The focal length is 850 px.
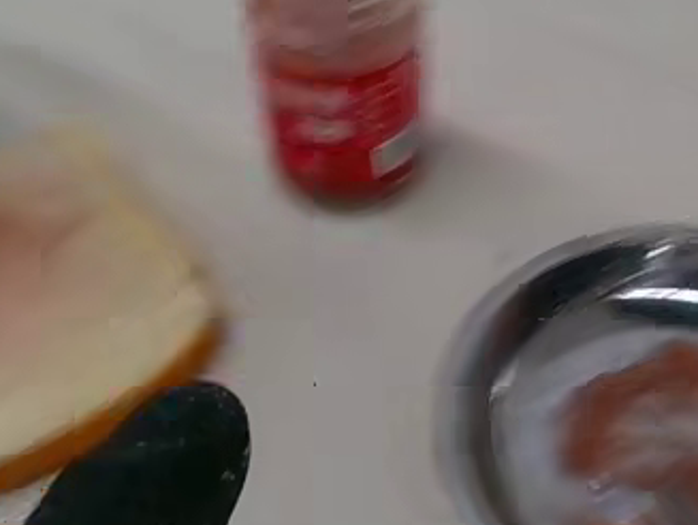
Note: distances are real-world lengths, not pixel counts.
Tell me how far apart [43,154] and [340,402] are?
0.162 metres

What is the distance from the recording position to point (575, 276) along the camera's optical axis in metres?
0.251

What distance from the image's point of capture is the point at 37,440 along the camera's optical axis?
23.2cm

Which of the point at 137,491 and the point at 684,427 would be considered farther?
the point at 684,427

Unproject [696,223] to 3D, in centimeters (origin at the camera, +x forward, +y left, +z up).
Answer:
(28.8, -12.3, 1.4)

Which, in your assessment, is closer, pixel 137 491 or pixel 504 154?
pixel 137 491

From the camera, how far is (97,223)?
29.6 cm

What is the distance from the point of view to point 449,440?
0.212 metres

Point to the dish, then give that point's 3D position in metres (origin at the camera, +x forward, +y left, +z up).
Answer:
(502,483), at (0.205, -0.039, -0.056)

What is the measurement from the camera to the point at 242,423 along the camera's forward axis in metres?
0.100

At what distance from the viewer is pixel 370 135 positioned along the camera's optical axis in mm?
292

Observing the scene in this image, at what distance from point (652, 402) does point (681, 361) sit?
0.018 meters

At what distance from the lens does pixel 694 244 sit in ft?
0.817

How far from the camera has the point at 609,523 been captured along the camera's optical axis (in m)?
0.197

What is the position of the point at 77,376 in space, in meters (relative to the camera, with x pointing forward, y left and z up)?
(0.251, 0.078, -0.034)

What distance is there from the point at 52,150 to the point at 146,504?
280mm

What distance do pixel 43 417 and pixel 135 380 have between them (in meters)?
0.026

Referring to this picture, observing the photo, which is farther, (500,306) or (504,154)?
(504,154)
